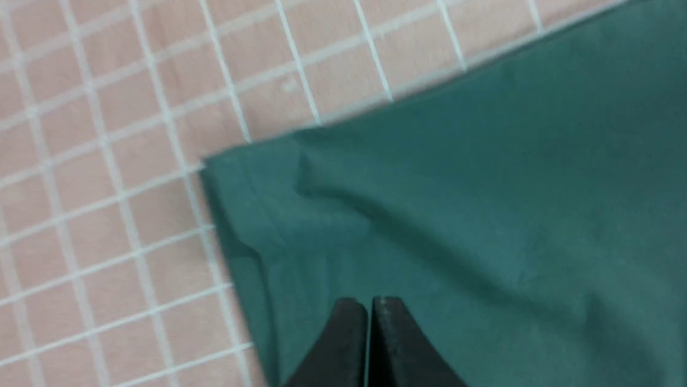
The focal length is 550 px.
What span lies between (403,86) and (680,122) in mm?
153

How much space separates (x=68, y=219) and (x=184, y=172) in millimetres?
92

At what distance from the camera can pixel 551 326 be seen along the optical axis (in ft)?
0.999

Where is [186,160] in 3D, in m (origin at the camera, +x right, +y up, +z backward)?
(-0.104, 0.022, -0.368)

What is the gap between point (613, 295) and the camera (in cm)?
29.7

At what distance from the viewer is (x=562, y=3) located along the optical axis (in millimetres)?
321

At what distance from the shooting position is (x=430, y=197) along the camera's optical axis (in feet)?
1.065

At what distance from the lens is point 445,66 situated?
33.4 centimetres

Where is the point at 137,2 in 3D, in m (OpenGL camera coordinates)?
(-0.142, 0.132, -0.386)

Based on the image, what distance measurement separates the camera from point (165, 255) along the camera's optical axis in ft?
1.201

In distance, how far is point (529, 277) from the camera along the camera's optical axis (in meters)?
0.309

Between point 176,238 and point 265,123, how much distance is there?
0.315ft

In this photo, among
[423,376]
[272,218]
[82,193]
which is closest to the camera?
[423,376]

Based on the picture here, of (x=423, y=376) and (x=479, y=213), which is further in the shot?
(x=479, y=213)

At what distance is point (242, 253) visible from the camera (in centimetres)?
35.2

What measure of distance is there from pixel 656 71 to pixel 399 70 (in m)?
0.142

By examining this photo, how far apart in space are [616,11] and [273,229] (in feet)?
0.776

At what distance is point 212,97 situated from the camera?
36.7 cm

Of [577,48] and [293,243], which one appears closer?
[577,48]

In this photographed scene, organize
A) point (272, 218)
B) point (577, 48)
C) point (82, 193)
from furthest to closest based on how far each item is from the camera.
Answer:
point (82, 193) > point (272, 218) > point (577, 48)

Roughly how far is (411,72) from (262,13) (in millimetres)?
107

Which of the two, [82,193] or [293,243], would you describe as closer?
[293,243]

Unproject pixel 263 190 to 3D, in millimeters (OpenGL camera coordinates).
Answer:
(-50, 2, -343)
